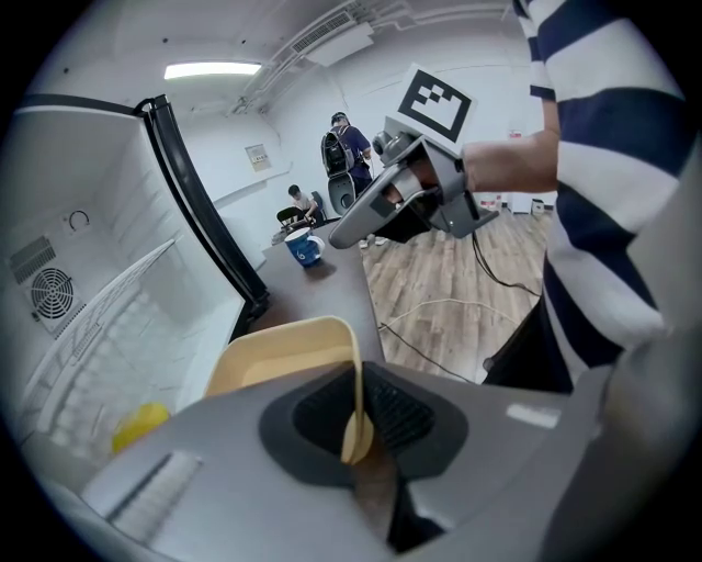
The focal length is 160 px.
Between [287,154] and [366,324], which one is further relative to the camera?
[287,154]

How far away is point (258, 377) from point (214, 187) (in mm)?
3638

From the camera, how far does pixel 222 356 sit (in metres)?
0.150

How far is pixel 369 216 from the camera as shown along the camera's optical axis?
14.8 cm

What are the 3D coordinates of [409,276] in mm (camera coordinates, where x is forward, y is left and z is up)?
(1525, -530, 39)

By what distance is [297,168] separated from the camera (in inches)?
131.45

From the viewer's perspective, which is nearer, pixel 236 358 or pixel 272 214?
pixel 236 358

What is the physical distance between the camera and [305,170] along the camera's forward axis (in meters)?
3.308

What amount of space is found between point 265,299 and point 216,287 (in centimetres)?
10.9

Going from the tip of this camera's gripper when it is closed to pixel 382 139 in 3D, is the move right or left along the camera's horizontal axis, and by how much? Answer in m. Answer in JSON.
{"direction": "right", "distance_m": 0.022}

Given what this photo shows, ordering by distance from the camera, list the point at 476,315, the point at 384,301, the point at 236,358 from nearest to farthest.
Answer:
1. the point at 236,358
2. the point at 476,315
3. the point at 384,301

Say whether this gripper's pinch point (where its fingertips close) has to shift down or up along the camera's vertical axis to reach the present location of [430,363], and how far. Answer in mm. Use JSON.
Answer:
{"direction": "down", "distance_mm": 443}

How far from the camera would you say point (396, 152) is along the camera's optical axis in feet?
0.409

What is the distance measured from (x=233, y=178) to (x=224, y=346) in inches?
146.51

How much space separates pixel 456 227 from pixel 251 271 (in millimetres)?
366

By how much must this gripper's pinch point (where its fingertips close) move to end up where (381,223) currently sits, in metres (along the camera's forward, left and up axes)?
(0.042, -0.018, 0.108)

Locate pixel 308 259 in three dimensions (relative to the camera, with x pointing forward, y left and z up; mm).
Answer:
(440, 123, 56)

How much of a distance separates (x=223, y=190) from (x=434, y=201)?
3708 mm

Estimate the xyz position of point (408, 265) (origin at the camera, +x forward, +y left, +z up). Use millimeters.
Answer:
(1655, -564, 156)

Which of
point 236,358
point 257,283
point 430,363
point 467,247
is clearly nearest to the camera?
point 236,358

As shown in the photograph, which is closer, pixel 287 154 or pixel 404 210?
pixel 404 210

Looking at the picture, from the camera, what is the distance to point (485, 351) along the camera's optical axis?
0.796 m

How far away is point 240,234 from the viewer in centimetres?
31.5

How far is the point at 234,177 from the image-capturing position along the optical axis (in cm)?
248.1

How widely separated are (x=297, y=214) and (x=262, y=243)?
3.196ft

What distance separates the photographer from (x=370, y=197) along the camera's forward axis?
0.446ft

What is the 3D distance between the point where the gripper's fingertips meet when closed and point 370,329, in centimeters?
12.9
